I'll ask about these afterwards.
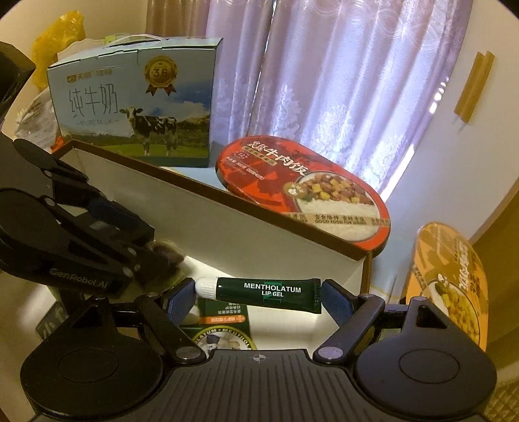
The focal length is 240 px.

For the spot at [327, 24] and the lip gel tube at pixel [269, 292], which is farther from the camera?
It would be the spot at [327, 24].
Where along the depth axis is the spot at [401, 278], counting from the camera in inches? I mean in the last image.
Estimated at 11.2 in.
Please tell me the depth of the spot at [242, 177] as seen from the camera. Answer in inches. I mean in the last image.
The depth is 9.3 in.
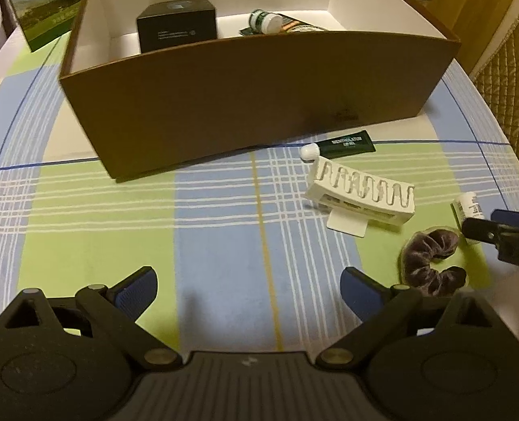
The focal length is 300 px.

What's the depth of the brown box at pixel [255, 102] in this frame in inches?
Roughly 8.8 in from the viewpoint.
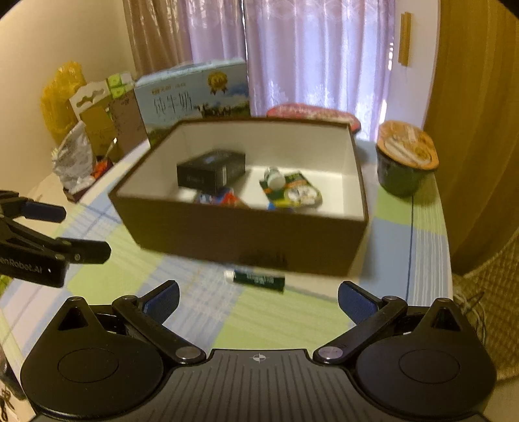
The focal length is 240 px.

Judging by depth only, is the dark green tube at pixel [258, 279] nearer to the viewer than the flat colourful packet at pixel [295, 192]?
Yes.
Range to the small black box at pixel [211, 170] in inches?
It's roughly 14.7 in from the lens.
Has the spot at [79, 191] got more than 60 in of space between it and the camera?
No.
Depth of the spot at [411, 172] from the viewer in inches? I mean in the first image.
Maybe 34.6 in.
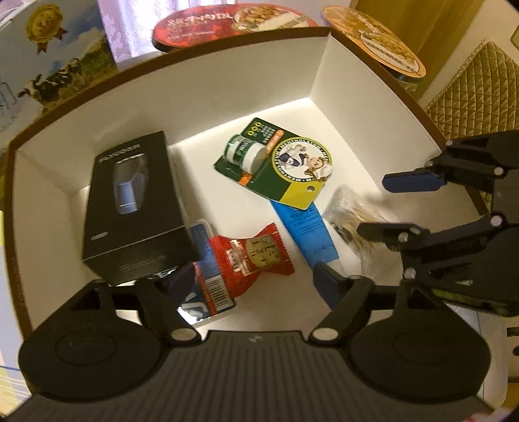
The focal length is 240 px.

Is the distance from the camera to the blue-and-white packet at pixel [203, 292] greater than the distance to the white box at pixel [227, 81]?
No.
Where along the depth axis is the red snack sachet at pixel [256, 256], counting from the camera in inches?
The camera is 7.7 in from the red snack sachet at pixel [256, 256].
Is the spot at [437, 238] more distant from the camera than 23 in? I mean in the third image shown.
No.
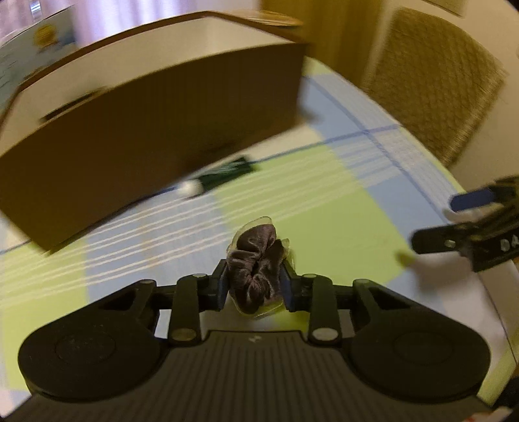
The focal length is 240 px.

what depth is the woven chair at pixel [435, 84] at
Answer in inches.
Estimated at 20.6 in.
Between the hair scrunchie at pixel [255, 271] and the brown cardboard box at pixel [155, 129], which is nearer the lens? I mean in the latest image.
Closer: the hair scrunchie
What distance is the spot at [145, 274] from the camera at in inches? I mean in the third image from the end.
Approximately 13.4 in.
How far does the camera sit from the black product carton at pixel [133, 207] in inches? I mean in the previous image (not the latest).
About 6.1 in from the camera.
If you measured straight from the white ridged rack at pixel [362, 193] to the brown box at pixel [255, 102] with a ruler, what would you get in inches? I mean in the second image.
The distance is about 4.2 in.
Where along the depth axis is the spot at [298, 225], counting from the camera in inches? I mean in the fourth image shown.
Looks like 8.8 in.
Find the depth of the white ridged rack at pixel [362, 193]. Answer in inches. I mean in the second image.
Close to 8.5 in.
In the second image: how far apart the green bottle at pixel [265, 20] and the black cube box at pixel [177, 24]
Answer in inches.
About 5.1 in apart.
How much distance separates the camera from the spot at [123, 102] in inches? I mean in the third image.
Around 40.1 in.
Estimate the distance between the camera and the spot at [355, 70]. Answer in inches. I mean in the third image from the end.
About 41.1 in from the camera.
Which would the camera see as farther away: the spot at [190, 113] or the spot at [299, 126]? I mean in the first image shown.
The farther one is the spot at [299, 126].
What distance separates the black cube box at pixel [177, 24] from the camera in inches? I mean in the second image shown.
About 9.7 in from the camera.
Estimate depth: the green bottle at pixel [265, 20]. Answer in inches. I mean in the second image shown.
The green bottle at pixel [265, 20] sits about 12.8 in away.
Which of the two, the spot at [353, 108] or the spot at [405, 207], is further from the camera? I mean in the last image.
The spot at [353, 108] is the farther one.
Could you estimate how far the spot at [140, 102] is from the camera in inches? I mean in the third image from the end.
18.8 in or so.
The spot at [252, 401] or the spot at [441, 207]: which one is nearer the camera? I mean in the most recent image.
The spot at [252, 401], by the look of it.
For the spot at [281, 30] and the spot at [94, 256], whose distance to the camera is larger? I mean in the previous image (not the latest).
It's the spot at [281, 30].
